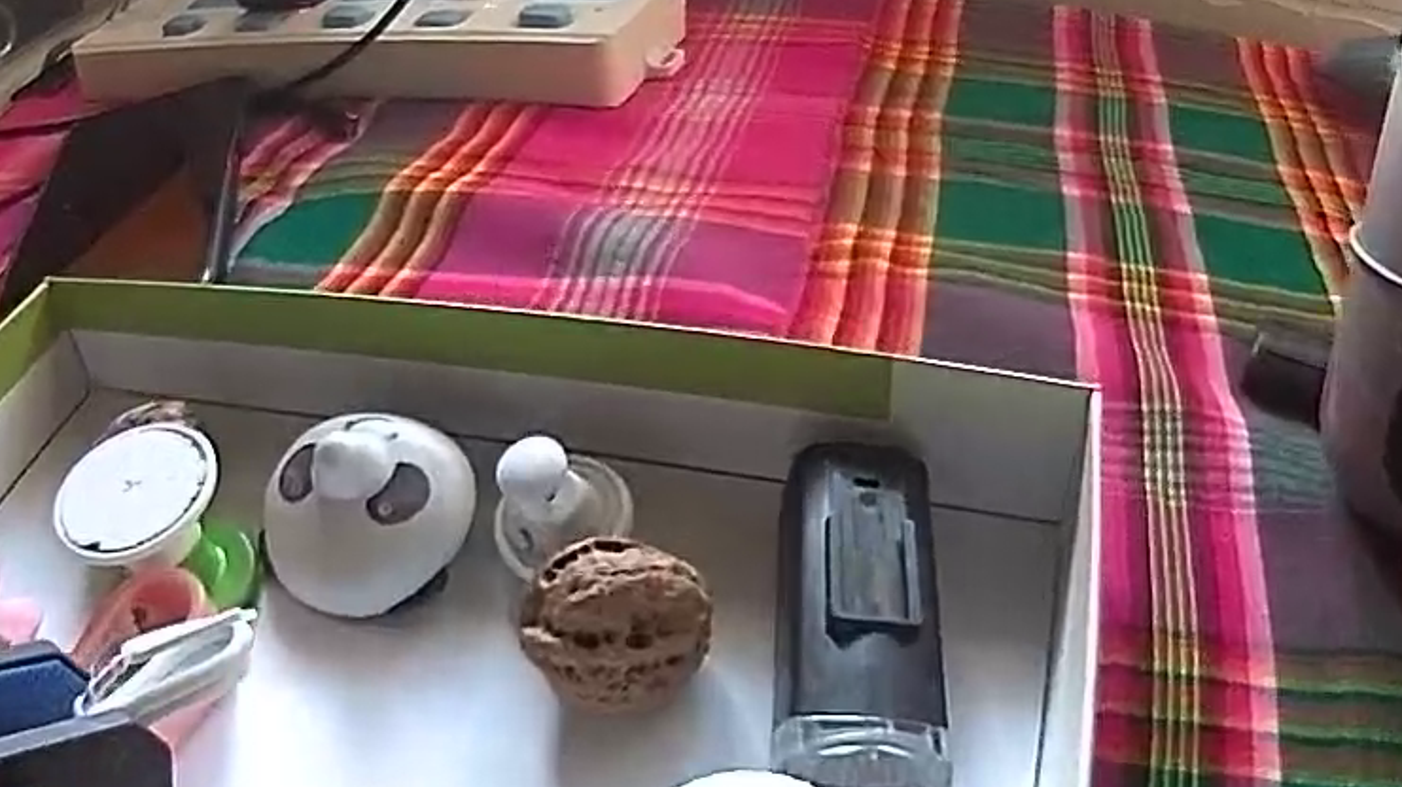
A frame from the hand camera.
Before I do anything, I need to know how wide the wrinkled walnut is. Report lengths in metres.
0.029m

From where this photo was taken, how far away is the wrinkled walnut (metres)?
0.181m

